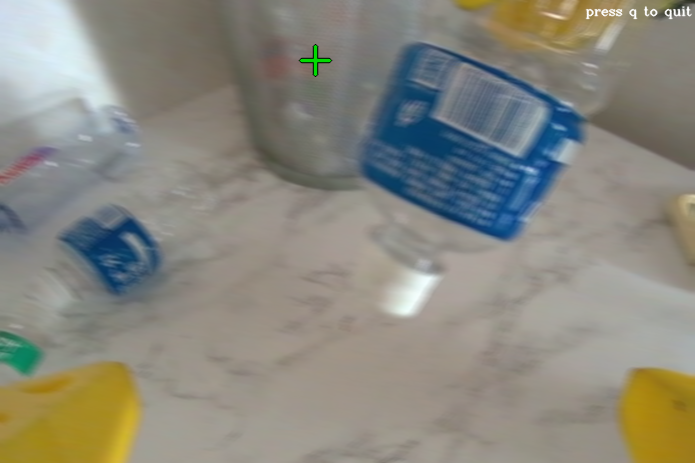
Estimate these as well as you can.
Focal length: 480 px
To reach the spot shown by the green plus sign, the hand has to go left.
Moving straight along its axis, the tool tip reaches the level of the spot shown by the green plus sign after thirty-four centimetres.
